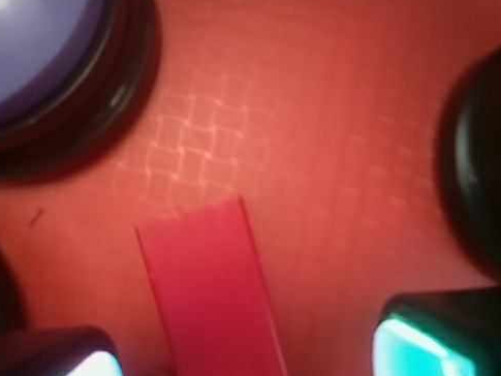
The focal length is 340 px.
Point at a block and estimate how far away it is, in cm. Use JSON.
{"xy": [224, 335], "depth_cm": 8.8}
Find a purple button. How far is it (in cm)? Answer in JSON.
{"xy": [22, 36], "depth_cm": 6.7}
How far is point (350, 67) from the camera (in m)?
0.107
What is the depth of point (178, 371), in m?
0.087
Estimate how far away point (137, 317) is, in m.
0.099
